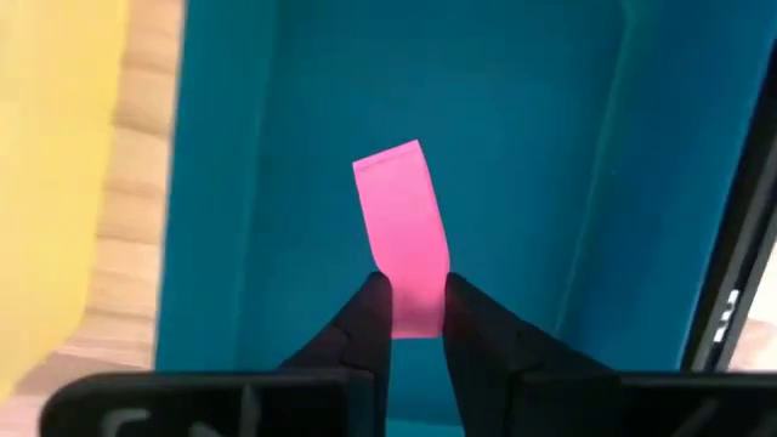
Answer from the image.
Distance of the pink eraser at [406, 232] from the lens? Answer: around 10.5 cm
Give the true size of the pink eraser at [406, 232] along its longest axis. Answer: around 5.1 cm
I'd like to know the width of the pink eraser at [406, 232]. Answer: around 2.0 cm
